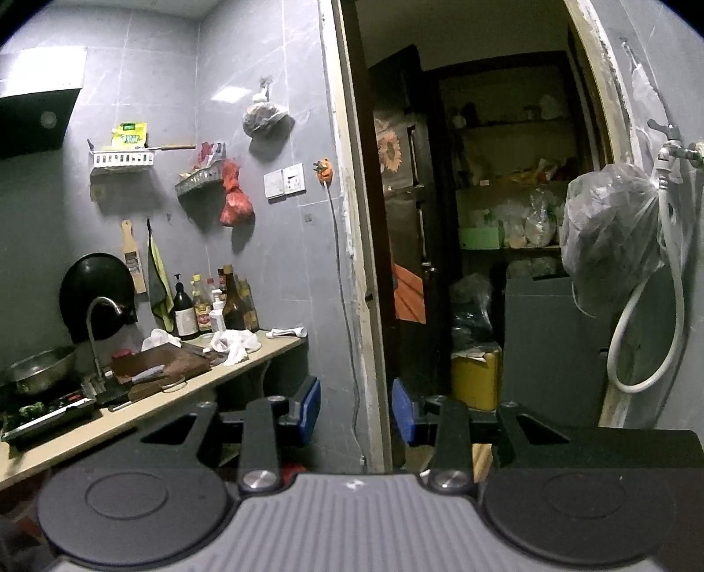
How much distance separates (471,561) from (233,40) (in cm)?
157.3

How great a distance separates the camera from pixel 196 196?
124.4 cm

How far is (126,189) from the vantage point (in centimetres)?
99.5

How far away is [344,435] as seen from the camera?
113.5 cm

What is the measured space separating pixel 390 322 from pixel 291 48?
3.321ft

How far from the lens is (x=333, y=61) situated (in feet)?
2.616

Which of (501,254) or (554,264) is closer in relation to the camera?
(554,264)

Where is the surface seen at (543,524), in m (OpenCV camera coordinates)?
(0.030, 0.035, 0.037)

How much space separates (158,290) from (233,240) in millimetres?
368

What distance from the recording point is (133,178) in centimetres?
101.5

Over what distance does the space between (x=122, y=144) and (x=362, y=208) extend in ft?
3.272

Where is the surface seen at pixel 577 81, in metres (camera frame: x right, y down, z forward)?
(1.279, -1.286, 1.215)

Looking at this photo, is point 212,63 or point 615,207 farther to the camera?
point 212,63

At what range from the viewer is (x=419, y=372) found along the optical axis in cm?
187.1

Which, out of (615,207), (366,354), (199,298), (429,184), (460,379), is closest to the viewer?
(615,207)

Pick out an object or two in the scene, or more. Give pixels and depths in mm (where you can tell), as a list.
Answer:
- doorway (484, 219): 1908 mm
- white hose (679, 308)
- counter (175, 391): 749 mm

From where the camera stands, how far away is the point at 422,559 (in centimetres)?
3.5

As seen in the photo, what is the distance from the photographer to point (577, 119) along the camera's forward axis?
131.4 centimetres
